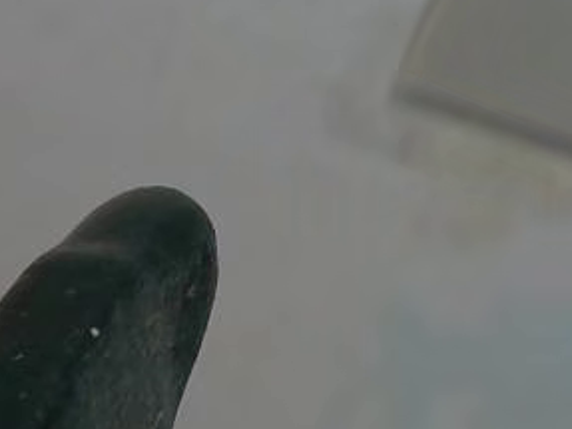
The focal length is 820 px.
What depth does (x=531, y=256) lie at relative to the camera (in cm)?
34.3

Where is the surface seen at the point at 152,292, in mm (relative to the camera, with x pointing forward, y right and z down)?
(82, -13, 7)

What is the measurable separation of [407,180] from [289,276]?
0.07m

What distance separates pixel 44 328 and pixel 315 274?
27.6 cm

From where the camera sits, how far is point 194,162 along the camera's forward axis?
31.9 centimetres

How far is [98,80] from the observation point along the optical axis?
30.2cm

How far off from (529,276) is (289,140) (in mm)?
124

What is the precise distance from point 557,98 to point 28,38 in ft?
0.64

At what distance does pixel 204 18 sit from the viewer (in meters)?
0.29

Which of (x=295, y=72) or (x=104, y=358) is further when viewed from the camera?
(x=295, y=72)

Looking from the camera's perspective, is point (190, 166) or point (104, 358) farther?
point (190, 166)

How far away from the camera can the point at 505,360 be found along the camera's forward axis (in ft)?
1.22

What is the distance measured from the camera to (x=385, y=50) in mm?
295

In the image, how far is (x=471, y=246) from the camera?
0.34m

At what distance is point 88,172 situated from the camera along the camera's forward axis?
321 millimetres

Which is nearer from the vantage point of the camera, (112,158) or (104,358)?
(104,358)

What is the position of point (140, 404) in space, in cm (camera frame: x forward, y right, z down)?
(7.9, -1.3, 1.8)

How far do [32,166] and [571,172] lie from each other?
211mm

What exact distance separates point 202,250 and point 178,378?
1.5 cm

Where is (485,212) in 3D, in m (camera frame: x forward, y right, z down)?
(0.331, 0.083, -0.001)

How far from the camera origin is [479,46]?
0.29 metres
